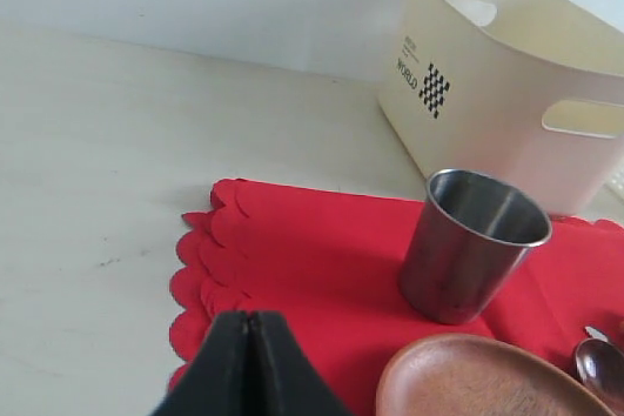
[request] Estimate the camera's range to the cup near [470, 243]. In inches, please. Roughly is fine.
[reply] About 13 in
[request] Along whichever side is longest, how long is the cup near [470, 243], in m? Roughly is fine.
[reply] About 0.10 m
